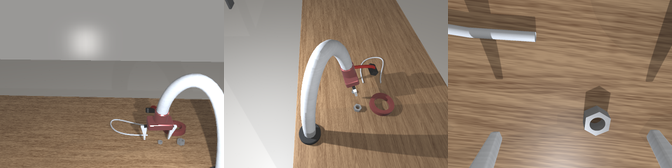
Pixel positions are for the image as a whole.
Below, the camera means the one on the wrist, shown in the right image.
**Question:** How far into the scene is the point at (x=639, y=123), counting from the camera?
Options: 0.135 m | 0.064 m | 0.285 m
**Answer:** 0.135 m

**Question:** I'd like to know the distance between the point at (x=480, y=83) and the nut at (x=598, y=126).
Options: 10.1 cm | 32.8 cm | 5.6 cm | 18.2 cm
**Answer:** 10.1 cm

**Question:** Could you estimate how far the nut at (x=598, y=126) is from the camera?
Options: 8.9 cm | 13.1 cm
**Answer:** 13.1 cm

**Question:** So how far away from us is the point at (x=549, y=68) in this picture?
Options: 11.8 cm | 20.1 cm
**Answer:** 11.8 cm

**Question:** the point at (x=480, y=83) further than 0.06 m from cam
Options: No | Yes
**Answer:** Yes

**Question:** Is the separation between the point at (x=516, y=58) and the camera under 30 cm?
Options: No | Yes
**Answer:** Yes

